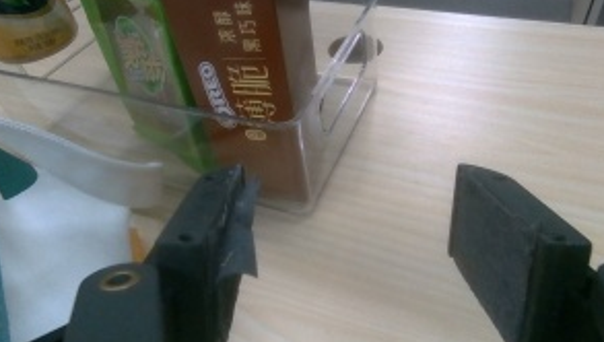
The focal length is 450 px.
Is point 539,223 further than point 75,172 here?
No

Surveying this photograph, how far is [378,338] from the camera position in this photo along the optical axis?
0.223 m

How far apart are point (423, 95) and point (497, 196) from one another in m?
0.286

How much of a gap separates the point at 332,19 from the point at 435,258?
0.699 feet

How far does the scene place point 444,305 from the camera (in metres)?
0.231

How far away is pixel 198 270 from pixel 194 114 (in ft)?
0.590

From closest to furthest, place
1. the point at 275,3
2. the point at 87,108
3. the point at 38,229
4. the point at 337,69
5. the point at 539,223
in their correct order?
the point at 539,223 → the point at 275,3 → the point at 38,229 → the point at 337,69 → the point at 87,108

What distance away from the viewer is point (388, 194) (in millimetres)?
286

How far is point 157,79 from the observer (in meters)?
0.275

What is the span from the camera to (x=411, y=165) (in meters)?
0.302

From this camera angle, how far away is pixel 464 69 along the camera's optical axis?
37.0 centimetres

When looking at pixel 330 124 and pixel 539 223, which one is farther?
pixel 330 124

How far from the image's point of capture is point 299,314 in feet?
0.780

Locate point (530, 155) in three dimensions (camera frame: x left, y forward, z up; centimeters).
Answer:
(-15.3, 29.5, 1.0)

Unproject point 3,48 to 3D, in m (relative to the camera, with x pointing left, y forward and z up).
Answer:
(0.183, 0.275, 0.075)

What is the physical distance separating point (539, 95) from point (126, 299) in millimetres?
350

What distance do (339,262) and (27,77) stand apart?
231 millimetres

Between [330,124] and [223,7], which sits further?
[330,124]

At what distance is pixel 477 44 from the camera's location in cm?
39.3

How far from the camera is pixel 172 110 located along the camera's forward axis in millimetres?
249

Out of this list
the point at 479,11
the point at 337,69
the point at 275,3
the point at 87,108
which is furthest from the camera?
the point at 479,11

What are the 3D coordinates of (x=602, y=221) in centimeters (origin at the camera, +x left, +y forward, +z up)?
(-17.4, 25.5, -2.9)
